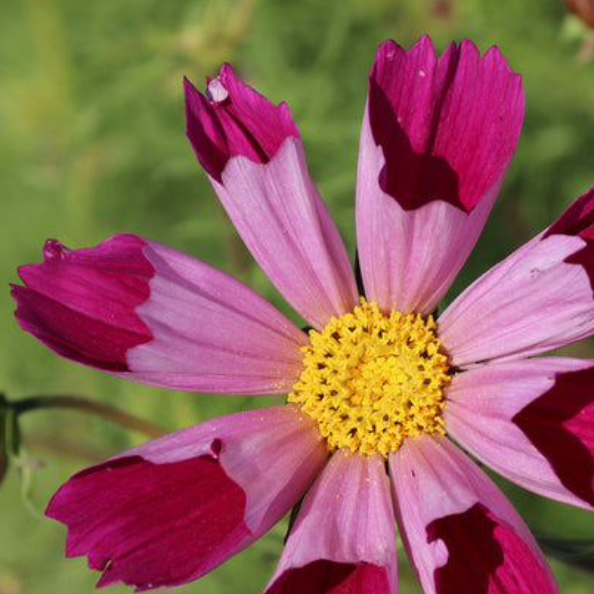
Depth estimate for the pink petal at column 157, row 319, please. Tell me briefly. Maybe 6.0 inches.
From end to end, how long is the pink petal at column 157, row 319? Answer in a sentence. It measures roughly 1.1 inches.
How far should the jaws open to grab the yellow disc floret at column 373, row 380? Tell me briefly. About 0.6 inches across.
What's the range from the camera to the pink and magenta flower at column 380, row 376? Tell me briefly. 6.3 inches or so.
How wide is the pink petal at column 157, row 319 from the gripper's point of view? Tell me briefly. 0.5 inches or so.
